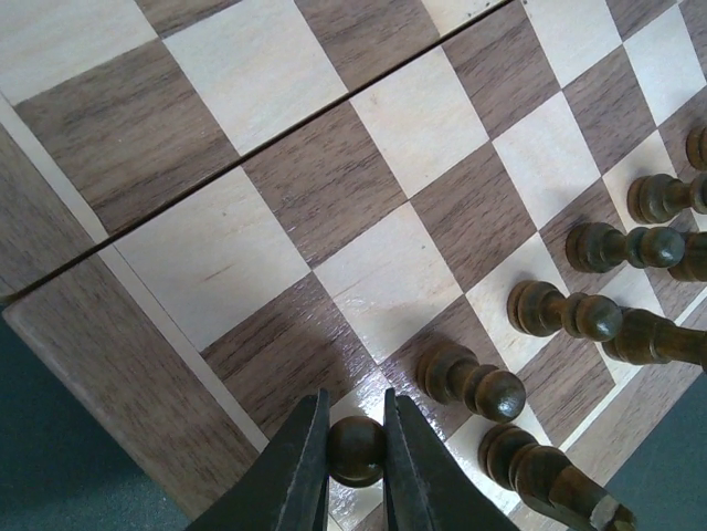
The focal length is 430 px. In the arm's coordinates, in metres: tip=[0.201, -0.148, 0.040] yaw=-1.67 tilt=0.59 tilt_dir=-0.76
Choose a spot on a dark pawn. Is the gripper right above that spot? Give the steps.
Dark pawn: pixel (357, 453)
Going straight down, the gripper lands at: (357, 418)
Error right in the picture ~ -0.001 m
Error up in the picture ~ -0.005 m
Picture right, in the arm's axes = (cos(yaw), sin(yaw)) = (cos(-1.67), sin(-1.67)) = (-0.099, -0.995)
Picture up, in the arm's axes = (-sin(yaw), cos(yaw)) = (0.995, -0.099)
Move = error right * picture right + error up * picture up = -0.001 * (-0.099, -0.995) + (-0.005) * (0.995, -0.099) = (-0.005, 0.001) m
Target = tip + move = (0.201, -0.148) + (-0.005, 0.001) = (0.196, -0.147) m
Distance to move = sqrt((-0.005)**2 + 0.001**2) = 0.005 m
Lined up (within 0.02 m)? 0.005 < 0.02, so yes
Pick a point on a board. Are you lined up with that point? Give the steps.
Board: pixel (275, 93)
Going straight down, the gripper lands at: (357, 418)
Error right in the picture ~ -0.017 m
Error up in the picture ~ 0.073 m
Picture right, in the arm's axes = (cos(yaw), sin(yaw)) = (cos(-1.67), sin(-1.67)) = (-0.099, -0.995)
Picture up, in the arm's axes = (-sin(yaw), cos(yaw)) = (0.995, -0.099)
Move = error right * picture right + error up * picture up = -0.017 * (-0.099, -0.995) + 0.073 * (0.995, -0.099) = (0.074, 0.010) m
Target = tip + move = (0.201, -0.148) + (0.074, 0.010) = (0.275, -0.138) m
Distance to move = sqrt(0.074**2 + 0.010**2) = 0.075 m
Lined up (within 0.02 m)? 0.075 >= 0.02, so no
